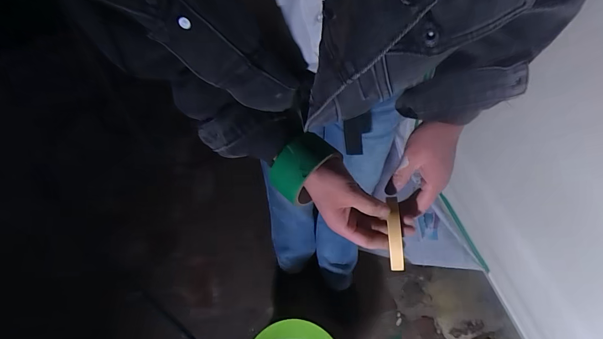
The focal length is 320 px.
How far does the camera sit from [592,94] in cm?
66.5

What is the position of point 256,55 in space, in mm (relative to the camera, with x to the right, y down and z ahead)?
(-36, -92, 259)

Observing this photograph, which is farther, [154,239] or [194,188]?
[194,188]

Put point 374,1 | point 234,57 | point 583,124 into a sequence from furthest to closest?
point 583,124 > point 234,57 > point 374,1

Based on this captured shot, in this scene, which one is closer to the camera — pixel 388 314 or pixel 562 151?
pixel 562 151

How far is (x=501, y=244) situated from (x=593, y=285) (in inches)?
7.61

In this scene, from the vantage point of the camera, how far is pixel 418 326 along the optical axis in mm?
1060

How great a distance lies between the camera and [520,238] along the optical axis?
0.782 metres

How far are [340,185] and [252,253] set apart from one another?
31.58 inches

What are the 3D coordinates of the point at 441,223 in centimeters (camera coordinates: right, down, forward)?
(43.8, 17.0, 101.1)

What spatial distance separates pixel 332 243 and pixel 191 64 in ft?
2.728

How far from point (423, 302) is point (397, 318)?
11.1 cm

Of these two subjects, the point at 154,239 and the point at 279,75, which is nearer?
the point at 279,75

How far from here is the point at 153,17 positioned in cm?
22.2

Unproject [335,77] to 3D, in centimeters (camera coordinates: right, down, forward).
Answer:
(2.5, -6.7, 23.6)

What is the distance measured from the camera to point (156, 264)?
3.725ft

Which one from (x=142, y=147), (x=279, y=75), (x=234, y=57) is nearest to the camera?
(x=234, y=57)

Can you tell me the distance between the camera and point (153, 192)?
1.248 meters

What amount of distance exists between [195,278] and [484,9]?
4.177 ft

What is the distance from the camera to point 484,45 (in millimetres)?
356

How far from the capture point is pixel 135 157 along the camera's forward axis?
127.3 centimetres

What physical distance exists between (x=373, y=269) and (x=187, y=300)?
688 millimetres

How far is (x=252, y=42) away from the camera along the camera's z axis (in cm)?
25.2
